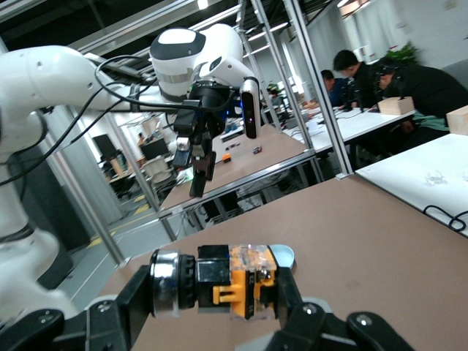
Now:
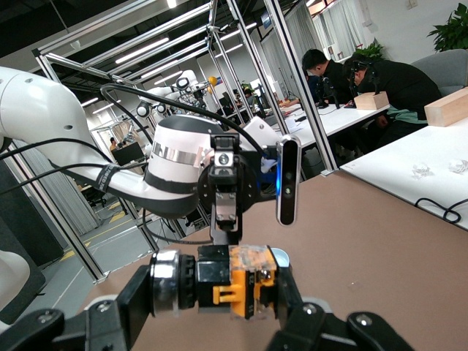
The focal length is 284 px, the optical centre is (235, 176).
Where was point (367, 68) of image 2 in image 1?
[393, 72]
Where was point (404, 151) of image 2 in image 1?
[421, 158]
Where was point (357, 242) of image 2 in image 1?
[361, 244]
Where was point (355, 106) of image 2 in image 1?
[378, 110]
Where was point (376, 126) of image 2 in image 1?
[401, 131]
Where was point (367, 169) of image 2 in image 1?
[381, 174]
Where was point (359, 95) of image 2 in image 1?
[384, 99]
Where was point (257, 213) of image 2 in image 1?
[269, 212]
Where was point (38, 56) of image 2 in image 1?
hidden
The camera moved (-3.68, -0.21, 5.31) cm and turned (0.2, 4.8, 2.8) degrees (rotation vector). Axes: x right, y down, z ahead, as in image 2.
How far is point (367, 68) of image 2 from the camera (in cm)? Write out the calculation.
Same point in image 1: (393, 72)
Lens distortion: small
Corrected for the turn = (393, 72) rotated by (-0.2, -4.8, -2.8) degrees = (358, 71)
Shift in x = 358 - 367 = -9 px, too small to triangulate
Estimated depth ≈ 198.3 cm
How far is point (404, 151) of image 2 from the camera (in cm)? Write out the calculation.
Same point in image 1: (421, 158)
Lens distortion: small
Corrected for the turn = (421, 158) rotated by (-0.2, -4.8, -2.8) degrees = (388, 152)
Shift in x = 388 - 404 = -16 px
Pixels from centre = 388 - 235 = 153 px
Depth = (focal length * move right - pixels from centre * move ahead) / shift = (284 * (-3.68) - 153 * 5.31) / (-16) = (-1045.12 - 812.43) / (-16) = -1857.55 / (-16) = 116.1 cm
